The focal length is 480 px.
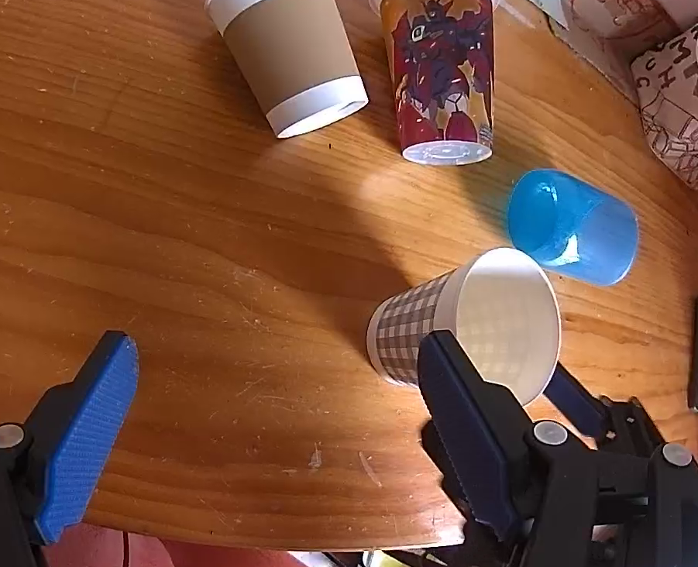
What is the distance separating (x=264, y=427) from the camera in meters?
0.230

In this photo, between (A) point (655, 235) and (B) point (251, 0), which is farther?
(A) point (655, 235)

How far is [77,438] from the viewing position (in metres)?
0.077

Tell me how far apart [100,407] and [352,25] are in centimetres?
29.8

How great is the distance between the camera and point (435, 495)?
0.275m

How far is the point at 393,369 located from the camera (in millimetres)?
246

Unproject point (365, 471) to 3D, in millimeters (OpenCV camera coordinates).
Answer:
(12, 106, 254)

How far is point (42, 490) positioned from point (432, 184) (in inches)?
11.15

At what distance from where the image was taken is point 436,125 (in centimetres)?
25.3

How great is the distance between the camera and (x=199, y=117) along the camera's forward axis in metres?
0.235

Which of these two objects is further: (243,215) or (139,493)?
(243,215)

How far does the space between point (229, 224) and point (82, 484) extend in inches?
6.86

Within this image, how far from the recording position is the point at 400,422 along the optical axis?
26.9 cm

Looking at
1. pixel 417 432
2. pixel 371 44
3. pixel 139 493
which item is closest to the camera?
pixel 139 493

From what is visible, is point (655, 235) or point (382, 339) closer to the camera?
point (382, 339)

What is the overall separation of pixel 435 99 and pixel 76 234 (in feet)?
0.667

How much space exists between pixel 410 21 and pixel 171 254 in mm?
192

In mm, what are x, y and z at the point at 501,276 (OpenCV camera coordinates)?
(71, -2, 215)

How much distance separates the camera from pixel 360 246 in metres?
0.272

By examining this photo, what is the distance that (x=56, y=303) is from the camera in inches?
7.44

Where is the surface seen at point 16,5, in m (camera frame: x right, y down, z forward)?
(-0.186, -0.154, 0.187)

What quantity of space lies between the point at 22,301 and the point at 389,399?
19.9 cm

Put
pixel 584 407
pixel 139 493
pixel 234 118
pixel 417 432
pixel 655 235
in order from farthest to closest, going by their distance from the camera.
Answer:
pixel 655 235
pixel 417 432
pixel 234 118
pixel 584 407
pixel 139 493
